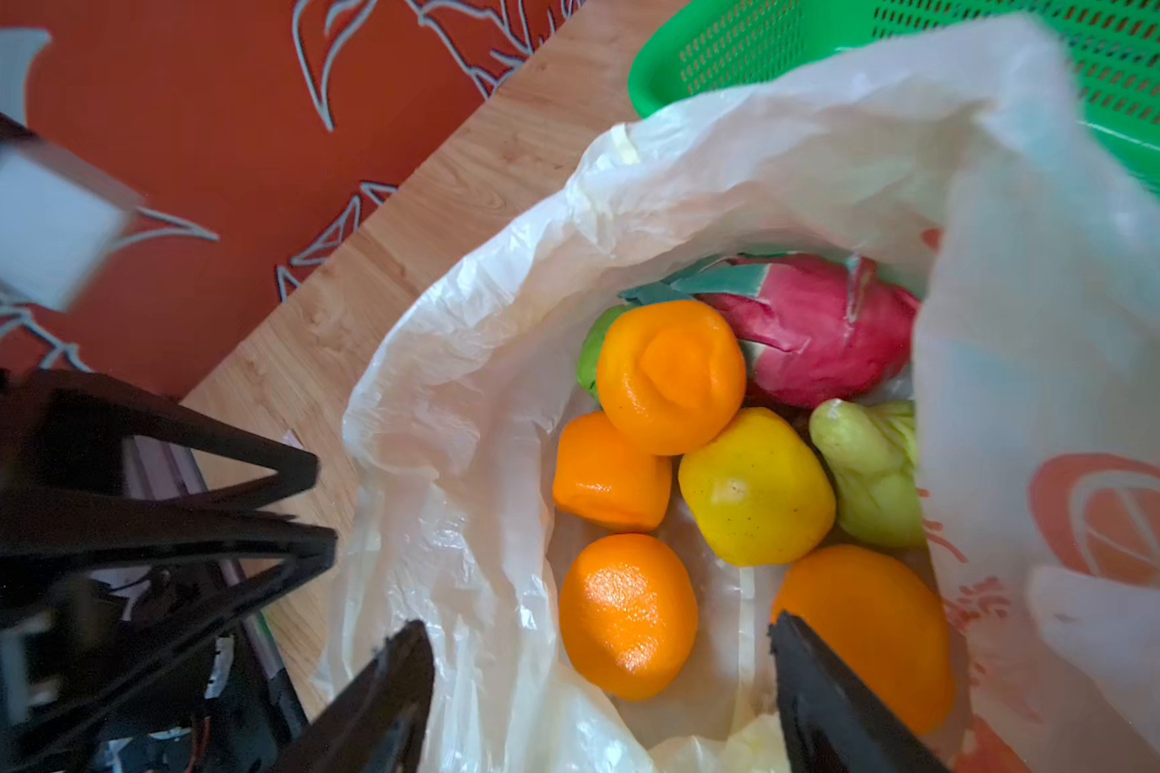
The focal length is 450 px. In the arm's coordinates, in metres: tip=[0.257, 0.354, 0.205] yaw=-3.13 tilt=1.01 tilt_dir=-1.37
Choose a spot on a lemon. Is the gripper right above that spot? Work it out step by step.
Lemon: at (756, 486)
Spot straight below the gripper: (690, 648)
Gap right in the picture ≈ 0.043 m
Gap up in the picture ≈ 0.062 m
Picture right, in the arm's axes = (cos(yaw), sin(yaw)) = (cos(-3.13), sin(-3.13)) = (-1.000, -0.012)
Picture up, in the arm's axes = (-sin(yaw), cos(yaw)) = (0.012, -1.000)
Move = gap right * picture right + gap up * picture up = 0.043 * (-1.000, -0.012) + 0.062 * (0.012, -1.000) = (-0.042, -0.063) m
Target = tip + move = (0.257, 0.354) + (-0.042, -0.063) = (0.215, 0.291) m
Distance to move = sqrt((-0.042)^2 + (-0.063)^2) = 0.076 m
Lined up (within 0.02 m)? 0.076 >= 0.02, so no
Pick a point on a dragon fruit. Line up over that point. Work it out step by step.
Dragon fruit: at (815, 330)
Spot straight below the gripper: (690, 648)
Gap right in the picture ≈ 0.084 m
Gap up in the picture ≈ 0.131 m
Picture right, in the arm's axes = (cos(yaw), sin(yaw)) = (cos(-3.13), sin(-3.13)) = (-1.000, -0.012)
Picture up, in the arm's axes = (-sin(yaw), cos(yaw)) = (0.012, -1.000)
Move = gap right * picture right + gap up * picture up = 0.084 * (-1.000, -0.012) + 0.131 * (0.012, -1.000) = (-0.082, -0.132) m
Target = tip + move = (0.257, 0.354) + (-0.082, -0.132) = (0.175, 0.222) m
Distance to move = sqrt((-0.082)^2 + (-0.132)^2) = 0.155 m
Lined up before the move (within 0.02 m)? 0.155 >= 0.02, so no
